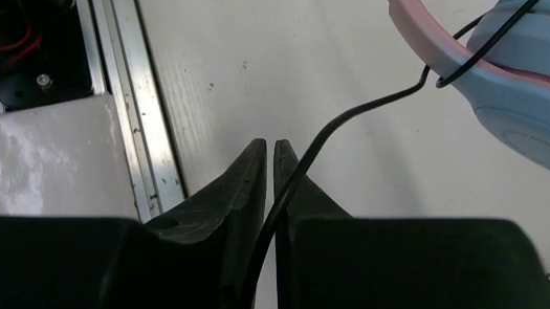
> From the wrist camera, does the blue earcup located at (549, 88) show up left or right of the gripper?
right
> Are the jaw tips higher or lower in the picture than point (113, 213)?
higher
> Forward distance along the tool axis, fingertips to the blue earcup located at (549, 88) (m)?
0.007 metres
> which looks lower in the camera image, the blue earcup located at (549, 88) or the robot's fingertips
the robot's fingertips
